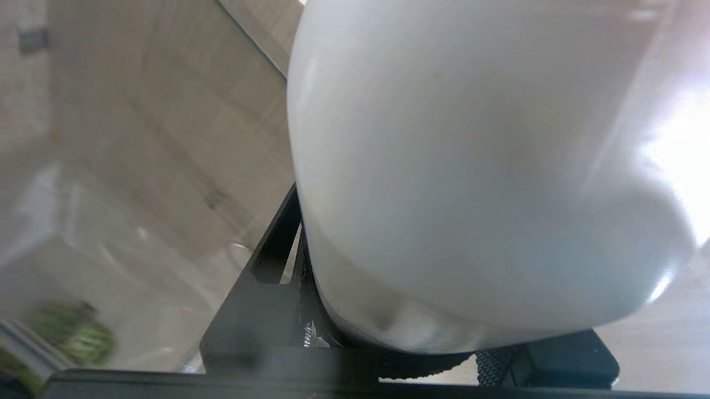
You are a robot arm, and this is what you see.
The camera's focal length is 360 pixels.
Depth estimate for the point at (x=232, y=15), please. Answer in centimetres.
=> Approx. 60.4 centimetres.
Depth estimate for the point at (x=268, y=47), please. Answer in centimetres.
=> Approx. 61.2 centimetres.
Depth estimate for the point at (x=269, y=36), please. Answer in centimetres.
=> Approx. 60.2 centimetres.
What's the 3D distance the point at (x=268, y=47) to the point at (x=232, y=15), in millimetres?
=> Approx. 79 millimetres.
